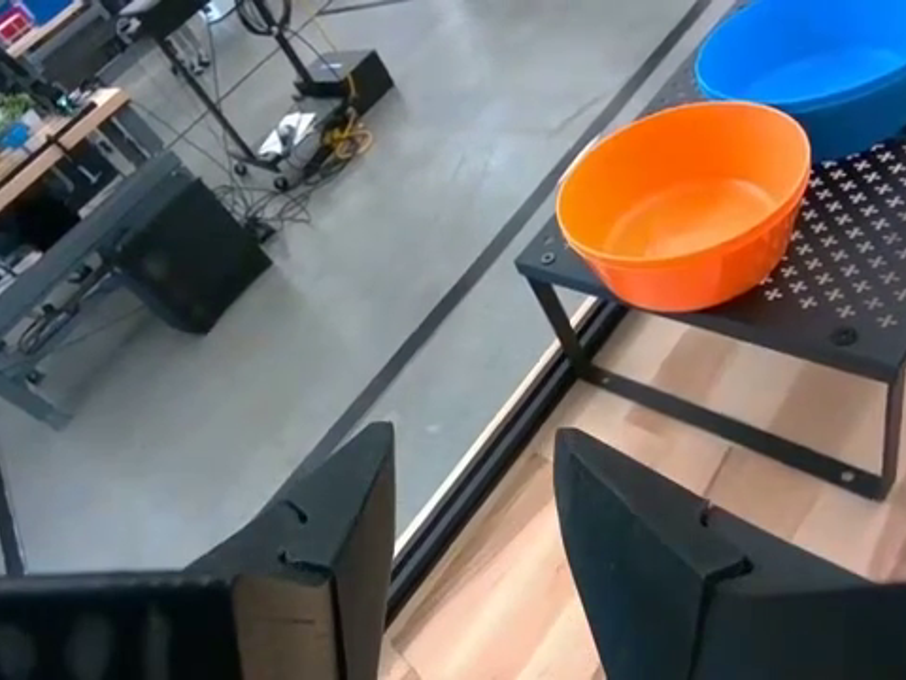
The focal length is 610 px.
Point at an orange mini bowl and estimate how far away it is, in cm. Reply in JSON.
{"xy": [680, 195], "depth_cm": 35.0}
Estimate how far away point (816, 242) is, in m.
0.303
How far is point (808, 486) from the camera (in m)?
0.361
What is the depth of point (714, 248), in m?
0.265
